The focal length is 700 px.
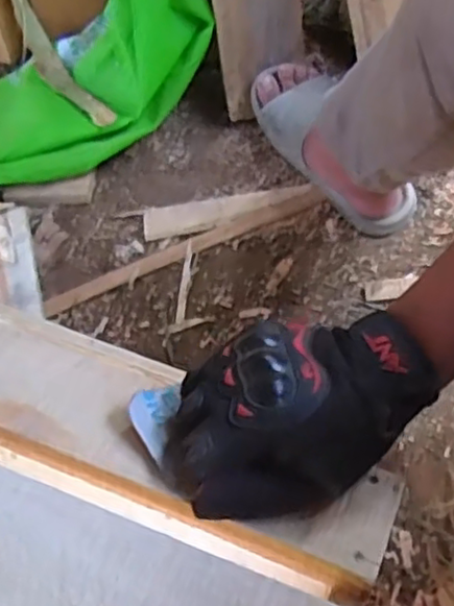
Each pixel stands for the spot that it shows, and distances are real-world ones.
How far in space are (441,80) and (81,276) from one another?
1.959 ft

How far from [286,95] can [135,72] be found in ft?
0.701

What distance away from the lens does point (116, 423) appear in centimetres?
43.8

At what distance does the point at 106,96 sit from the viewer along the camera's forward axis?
103.6cm

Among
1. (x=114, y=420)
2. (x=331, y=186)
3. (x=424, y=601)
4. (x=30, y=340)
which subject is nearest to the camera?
(x=114, y=420)

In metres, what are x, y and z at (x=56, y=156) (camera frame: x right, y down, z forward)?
(-0.236, -0.206, 0.996)

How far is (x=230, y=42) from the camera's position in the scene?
958mm

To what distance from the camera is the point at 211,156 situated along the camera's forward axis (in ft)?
3.360

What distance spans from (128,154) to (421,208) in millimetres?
429

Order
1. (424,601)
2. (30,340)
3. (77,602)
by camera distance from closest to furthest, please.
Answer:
(77,602)
(30,340)
(424,601)

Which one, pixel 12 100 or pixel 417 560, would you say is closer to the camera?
pixel 417 560

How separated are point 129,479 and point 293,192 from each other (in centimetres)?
63.4

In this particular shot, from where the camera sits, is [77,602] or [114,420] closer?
[77,602]

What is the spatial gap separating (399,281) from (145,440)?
541 millimetres

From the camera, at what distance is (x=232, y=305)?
3.003 ft

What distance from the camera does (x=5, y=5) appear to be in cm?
108.4

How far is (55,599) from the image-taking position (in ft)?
1.160

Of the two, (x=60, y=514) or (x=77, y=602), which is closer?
(x=77, y=602)

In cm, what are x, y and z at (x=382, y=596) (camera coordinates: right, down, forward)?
(16.5, 30.8, 74.6)

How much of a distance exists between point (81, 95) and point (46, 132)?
0.109 metres

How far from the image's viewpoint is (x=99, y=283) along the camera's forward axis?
96.1 cm

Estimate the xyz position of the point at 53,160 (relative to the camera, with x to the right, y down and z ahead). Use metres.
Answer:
(-0.241, -0.201, 0.996)

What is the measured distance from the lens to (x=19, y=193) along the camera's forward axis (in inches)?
39.60
